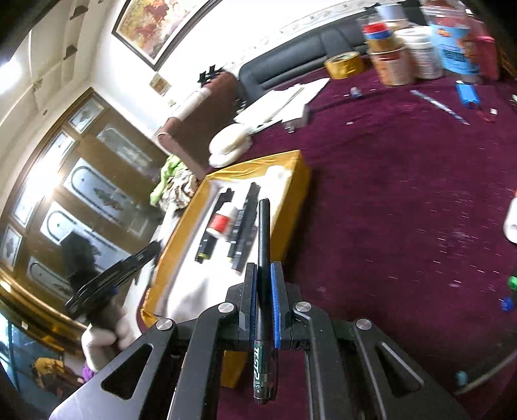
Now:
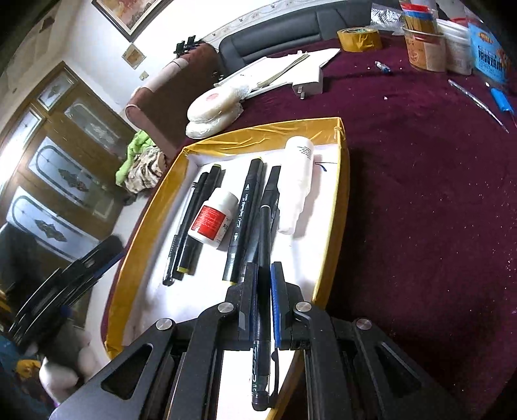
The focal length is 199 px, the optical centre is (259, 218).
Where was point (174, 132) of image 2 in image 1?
[203, 156]
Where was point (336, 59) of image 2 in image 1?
[324, 90]
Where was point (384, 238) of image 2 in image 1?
[322, 227]
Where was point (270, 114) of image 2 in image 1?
[268, 147]
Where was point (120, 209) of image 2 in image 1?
[154, 228]
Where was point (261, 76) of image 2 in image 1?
[267, 112]
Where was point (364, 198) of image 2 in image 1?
[314, 202]
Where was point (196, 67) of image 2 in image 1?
[219, 95]
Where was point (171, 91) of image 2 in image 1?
[198, 119]
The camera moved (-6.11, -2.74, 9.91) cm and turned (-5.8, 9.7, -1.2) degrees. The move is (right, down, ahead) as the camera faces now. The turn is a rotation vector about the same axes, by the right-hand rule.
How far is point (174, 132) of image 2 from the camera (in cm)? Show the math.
Same point in image 1: (203, 156)
Lens distortion: too large to triangulate
Depth by eye ≈ 115.0 cm
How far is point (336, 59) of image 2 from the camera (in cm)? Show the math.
Same point in image 1: (324, 90)
Lens distortion: too large to triangulate
Depth by eye ≈ 29.4 cm
